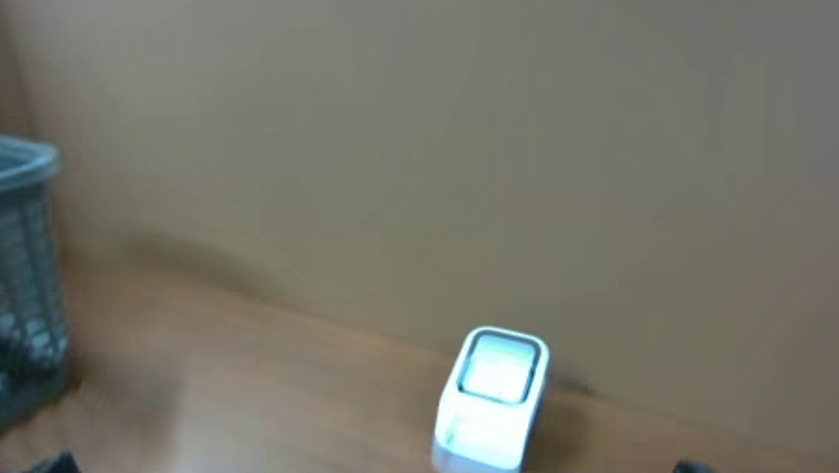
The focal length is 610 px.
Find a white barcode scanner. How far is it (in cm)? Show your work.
Position in the image: (493, 391)
Endpoints: (443, 394), (533, 420)
Size in pixels = sqrt((533 - 443)**2 + (420 - 394)**2) = 94 px
Real size ~ 8.9 cm
Distance = focal length * real size / size in pixels = 610 * 8.9 / 94 = 57.8 cm
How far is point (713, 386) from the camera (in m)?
0.609
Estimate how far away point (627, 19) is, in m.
0.503
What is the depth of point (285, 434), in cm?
64.8
